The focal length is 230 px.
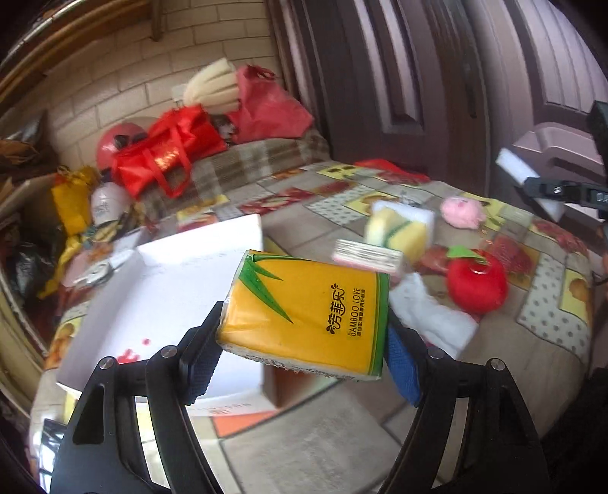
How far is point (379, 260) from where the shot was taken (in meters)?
0.205

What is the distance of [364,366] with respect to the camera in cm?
8.2

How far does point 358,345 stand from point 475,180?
61.6 centimetres

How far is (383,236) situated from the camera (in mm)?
248

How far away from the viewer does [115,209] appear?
675mm

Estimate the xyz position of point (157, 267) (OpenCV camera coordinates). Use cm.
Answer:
(-25.6, 3.4, 36.0)

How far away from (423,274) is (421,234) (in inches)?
1.88

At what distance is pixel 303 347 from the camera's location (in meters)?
0.086

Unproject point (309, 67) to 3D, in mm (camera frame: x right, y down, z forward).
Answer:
(38, -763, 767)

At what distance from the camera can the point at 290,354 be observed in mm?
85

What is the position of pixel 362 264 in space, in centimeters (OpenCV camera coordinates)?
(5.7, 1.5, 21.4)

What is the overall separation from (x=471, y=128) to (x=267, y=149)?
2.168ft

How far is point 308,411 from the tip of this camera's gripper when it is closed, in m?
0.084

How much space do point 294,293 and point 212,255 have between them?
0.303 metres

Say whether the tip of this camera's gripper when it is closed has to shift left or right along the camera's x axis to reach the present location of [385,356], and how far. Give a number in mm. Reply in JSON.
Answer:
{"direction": "right", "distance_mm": 37}

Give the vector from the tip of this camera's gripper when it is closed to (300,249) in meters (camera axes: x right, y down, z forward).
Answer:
(0.000, -0.034, 0.209)

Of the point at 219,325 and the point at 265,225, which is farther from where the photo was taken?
the point at 265,225

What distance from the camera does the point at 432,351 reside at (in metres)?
0.071

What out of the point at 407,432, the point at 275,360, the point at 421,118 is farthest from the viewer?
the point at 421,118

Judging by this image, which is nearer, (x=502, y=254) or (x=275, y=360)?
(x=275, y=360)

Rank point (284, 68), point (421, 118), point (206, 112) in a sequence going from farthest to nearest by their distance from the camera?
point (284, 68)
point (206, 112)
point (421, 118)

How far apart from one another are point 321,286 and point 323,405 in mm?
107

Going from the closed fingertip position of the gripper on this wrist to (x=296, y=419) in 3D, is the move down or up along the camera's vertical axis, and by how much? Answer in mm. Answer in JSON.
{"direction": "down", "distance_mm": 88}

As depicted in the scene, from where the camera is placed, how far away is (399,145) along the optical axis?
31.50 inches

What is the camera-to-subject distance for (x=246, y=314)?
93mm

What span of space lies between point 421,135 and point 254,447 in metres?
0.913

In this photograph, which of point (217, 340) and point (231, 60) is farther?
point (231, 60)
